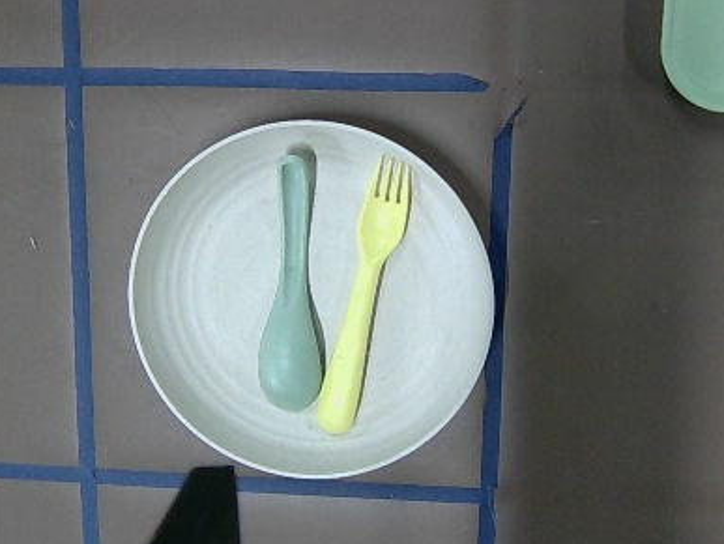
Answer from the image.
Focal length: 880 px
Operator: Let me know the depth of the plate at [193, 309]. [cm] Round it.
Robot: Around 51 centimetres
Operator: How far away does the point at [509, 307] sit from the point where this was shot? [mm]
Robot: Around 488 millimetres
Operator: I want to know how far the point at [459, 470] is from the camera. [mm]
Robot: Around 513 millimetres
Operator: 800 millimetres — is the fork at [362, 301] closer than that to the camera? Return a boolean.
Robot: True
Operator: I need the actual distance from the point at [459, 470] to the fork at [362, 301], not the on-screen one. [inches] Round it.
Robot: Around 5 inches
